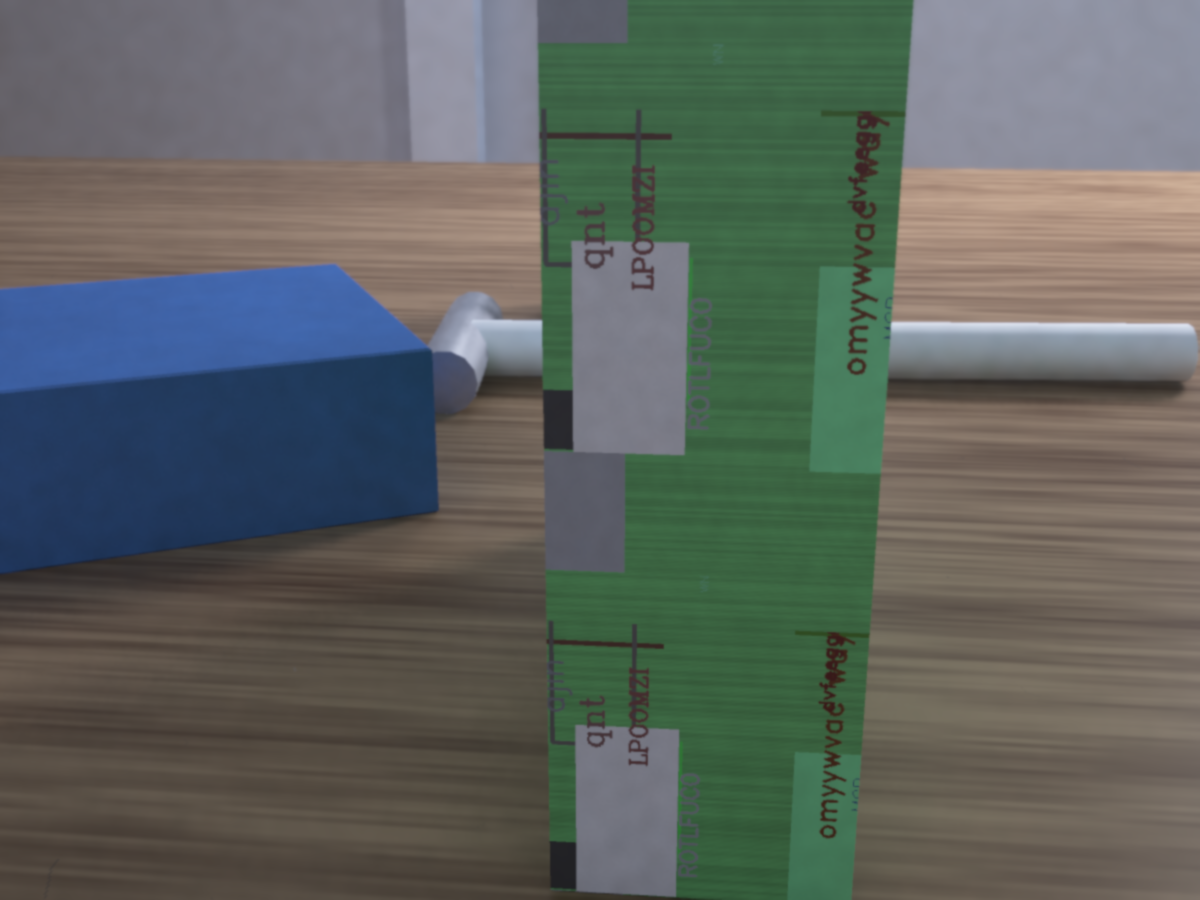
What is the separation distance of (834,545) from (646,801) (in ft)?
0.206

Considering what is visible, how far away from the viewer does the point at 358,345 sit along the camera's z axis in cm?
44.7

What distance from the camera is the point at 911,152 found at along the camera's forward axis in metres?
2.960

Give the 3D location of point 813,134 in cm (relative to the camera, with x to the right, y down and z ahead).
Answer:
(3.4, -5.0, 21.9)

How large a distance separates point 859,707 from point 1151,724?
4.66 inches

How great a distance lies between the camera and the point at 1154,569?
41.8 cm

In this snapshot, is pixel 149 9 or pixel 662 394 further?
pixel 149 9

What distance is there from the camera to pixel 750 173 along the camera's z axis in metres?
0.222

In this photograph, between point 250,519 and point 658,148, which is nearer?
point 658,148

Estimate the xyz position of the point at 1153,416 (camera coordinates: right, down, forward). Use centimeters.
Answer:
(22.5, -1.4, 56.2)

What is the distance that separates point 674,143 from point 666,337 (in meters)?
0.032

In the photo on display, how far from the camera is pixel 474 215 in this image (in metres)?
1.031

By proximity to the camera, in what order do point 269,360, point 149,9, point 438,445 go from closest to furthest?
point 269,360
point 438,445
point 149,9

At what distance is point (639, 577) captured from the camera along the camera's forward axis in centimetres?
24.7

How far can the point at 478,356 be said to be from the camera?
0.577 m

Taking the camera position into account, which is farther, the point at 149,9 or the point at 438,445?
the point at 149,9

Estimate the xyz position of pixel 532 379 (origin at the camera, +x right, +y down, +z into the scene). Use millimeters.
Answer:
(-30, -31, 614)

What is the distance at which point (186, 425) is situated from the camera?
422 millimetres

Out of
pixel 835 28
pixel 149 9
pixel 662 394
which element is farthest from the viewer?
pixel 149 9

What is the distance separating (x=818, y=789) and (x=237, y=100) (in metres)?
3.206

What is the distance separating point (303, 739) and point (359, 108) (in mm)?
3000

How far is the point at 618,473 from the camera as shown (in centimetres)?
24.1

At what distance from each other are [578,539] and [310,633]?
0.156 meters
